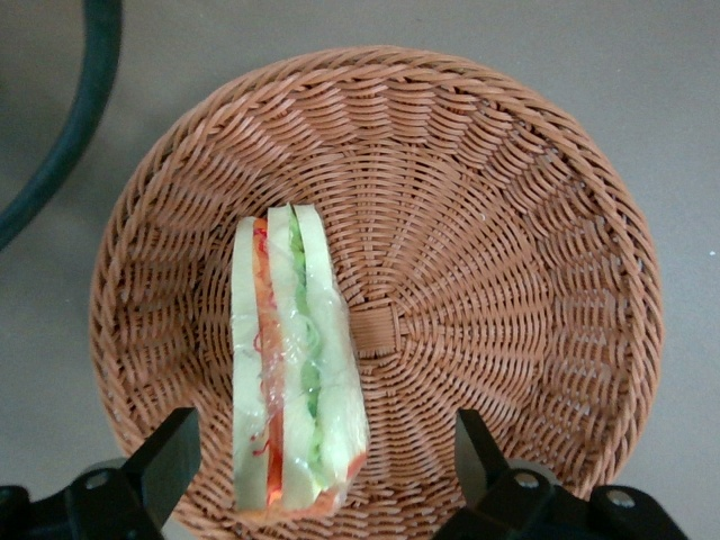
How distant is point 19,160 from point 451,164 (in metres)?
0.260

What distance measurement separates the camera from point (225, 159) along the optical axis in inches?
8.95

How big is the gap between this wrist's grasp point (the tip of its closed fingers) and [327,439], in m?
0.011

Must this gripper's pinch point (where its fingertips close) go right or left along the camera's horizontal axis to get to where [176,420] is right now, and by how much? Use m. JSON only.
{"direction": "left", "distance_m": 0.046}

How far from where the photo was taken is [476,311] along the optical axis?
25.5 cm

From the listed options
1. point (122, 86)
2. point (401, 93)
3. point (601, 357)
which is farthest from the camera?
point (122, 86)

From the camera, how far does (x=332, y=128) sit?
0.237 metres

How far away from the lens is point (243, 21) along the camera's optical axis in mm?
251

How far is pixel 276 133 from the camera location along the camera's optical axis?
0.750ft

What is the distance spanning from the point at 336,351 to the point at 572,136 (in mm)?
149

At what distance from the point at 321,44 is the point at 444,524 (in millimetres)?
252

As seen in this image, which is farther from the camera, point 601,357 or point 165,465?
point 601,357

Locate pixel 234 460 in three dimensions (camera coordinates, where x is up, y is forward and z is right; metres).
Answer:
(-0.071, 0.168, -0.050)

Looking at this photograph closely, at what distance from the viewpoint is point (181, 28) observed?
0.252 meters

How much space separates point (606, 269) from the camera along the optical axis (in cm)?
22.4

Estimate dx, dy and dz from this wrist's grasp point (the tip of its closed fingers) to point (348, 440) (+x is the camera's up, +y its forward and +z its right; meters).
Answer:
(-0.012, 0.008, 0.006)

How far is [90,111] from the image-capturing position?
259 mm

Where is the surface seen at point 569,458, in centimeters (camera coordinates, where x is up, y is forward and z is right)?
(-10.1, 24.0, 11.5)

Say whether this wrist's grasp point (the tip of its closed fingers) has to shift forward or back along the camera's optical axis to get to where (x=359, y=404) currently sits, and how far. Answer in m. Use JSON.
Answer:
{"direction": "forward", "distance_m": 0.026}

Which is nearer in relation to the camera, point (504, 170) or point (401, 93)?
point (401, 93)

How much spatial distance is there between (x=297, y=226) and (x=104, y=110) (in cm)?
14.5

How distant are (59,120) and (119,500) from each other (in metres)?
0.252

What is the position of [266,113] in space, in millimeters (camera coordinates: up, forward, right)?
(80, 215, -48)

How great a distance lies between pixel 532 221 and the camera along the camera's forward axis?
0.248m

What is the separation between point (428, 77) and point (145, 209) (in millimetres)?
150

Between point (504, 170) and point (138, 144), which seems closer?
point (504, 170)

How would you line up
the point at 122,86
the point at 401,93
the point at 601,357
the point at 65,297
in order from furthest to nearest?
1. the point at 65,297
2. the point at 122,86
3. the point at 601,357
4. the point at 401,93
